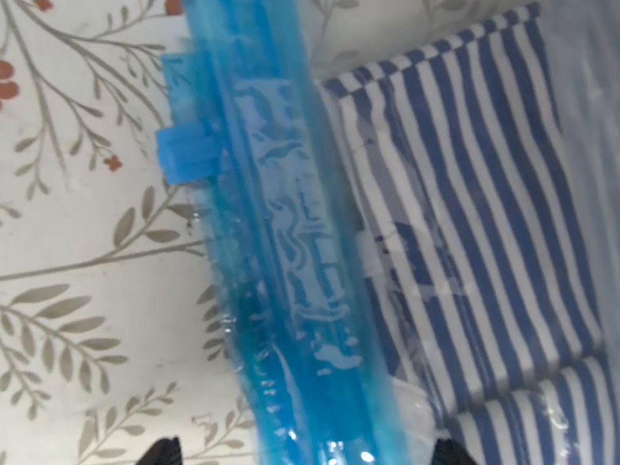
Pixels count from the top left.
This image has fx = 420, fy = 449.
What depth does the camera see point <418, 64> at (cm)? Reply in plain English.
Close to 13.4 centimeters.

Estimate, in the real 3D scene, the distance from the small blue slider near <182, 156> to point <222, 249>. I need it in cm. Reply in plain English.
Looks like 2.6 centimeters.

nearer the camera? point <531, 101> or point <222, 249>
Reply in plain English.
Point <222, 249> is in front.

camera to the small blue slider near <182, 156> distance pls
I need it in cm. Reply in plain English.
Depth: 11.2 centimeters.

Let me check the distance from point <103, 348> to point <418, 64>. I need it in cm. Reply in plain English.
It comes to 12.2 centimeters.

what is distance between point <531, 101> and point <37, 365>
I need it in cm. Reply in plain English.
Somewhere around 17.0 centimeters.

Depth to point <103, 348>, please. I need it in cm. Reply in plain English.
About 11.4 centimeters from the camera.

